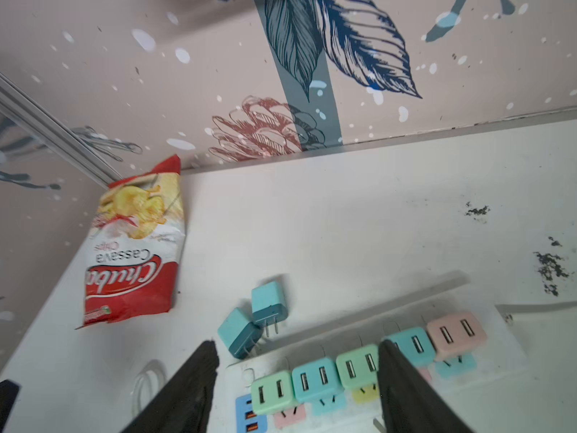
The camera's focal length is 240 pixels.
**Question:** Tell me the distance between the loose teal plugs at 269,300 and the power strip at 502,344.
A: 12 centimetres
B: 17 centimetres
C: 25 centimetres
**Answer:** C

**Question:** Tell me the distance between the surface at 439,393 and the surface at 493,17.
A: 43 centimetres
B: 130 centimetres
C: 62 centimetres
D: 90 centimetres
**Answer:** A

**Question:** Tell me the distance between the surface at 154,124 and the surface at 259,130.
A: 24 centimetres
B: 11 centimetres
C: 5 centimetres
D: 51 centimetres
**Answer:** A

